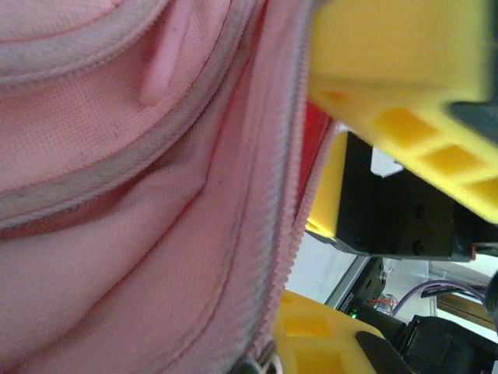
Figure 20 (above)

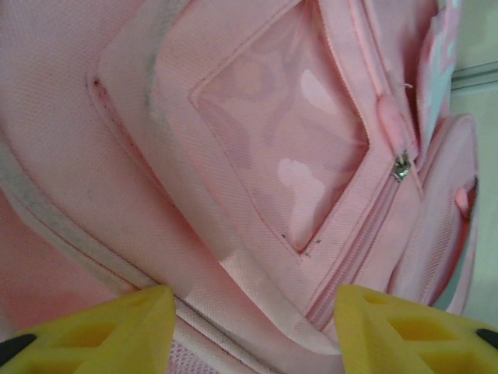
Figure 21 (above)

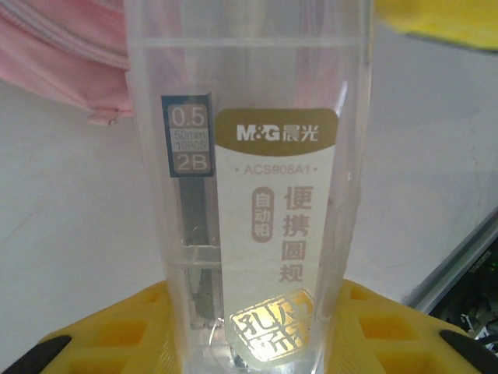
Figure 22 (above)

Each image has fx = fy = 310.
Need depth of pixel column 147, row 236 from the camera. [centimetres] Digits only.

22.0

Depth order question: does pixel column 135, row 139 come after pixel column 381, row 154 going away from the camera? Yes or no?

No

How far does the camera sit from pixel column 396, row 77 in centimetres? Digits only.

32.2

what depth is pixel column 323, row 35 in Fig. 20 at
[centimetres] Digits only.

6.3

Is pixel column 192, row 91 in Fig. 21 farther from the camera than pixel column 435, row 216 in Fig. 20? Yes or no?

No

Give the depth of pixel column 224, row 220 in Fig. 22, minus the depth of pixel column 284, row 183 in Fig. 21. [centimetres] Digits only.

-6.2

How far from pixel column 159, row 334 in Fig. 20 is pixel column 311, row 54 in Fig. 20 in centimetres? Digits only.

6.7

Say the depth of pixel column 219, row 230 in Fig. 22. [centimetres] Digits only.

7.0

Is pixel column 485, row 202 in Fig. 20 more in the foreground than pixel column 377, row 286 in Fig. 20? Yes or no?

Yes

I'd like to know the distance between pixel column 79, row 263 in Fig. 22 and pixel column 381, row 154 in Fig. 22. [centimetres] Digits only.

28.7

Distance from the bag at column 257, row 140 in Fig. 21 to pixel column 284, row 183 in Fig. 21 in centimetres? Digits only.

2.2

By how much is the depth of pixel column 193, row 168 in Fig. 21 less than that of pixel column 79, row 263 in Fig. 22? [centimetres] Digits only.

11.5

